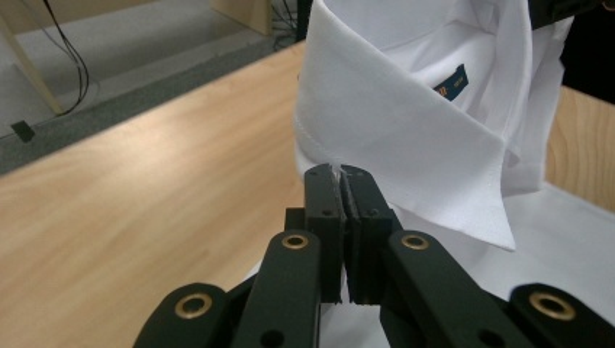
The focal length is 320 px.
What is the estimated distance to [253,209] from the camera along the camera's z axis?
27.7 centimetres

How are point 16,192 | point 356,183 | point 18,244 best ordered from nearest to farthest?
point 356,183 < point 18,244 < point 16,192

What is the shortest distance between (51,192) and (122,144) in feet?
0.245

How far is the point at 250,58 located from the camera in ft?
5.823

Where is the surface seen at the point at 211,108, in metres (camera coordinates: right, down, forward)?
(-0.114, -0.078, 0.370)

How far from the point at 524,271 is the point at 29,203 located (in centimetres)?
41.3

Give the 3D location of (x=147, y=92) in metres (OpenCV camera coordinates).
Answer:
(-0.770, -0.395, 1.503)

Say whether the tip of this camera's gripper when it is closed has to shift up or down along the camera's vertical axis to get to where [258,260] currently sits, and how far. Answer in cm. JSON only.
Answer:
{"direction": "down", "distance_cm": 5.9}

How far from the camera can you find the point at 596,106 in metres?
0.422

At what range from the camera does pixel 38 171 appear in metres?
0.291

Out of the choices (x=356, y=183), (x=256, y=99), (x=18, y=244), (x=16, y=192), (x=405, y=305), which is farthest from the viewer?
(x=256, y=99)

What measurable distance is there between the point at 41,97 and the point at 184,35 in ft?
2.705

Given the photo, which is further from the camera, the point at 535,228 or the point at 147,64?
the point at 147,64

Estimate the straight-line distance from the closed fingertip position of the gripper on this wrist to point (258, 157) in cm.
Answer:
21.7

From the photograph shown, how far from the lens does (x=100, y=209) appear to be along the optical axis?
266 millimetres

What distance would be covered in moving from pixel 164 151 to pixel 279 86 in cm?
16.7

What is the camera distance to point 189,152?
12.54 inches

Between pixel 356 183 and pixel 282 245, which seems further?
pixel 356 183

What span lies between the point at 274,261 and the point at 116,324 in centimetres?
20.5

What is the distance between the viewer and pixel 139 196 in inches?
10.94

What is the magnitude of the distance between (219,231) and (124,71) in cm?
169.2

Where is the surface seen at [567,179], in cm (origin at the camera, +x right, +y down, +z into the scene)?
(27.3, 0.5, 32.7)

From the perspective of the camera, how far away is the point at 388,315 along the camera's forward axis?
0.074m

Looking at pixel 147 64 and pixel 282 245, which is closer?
pixel 282 245

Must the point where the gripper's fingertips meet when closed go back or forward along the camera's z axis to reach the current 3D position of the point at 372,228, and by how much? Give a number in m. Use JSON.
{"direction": "back", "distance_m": 0.039}

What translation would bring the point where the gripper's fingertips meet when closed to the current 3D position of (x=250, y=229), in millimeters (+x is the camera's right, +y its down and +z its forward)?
(-57, 39, 149)

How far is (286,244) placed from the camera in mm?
68
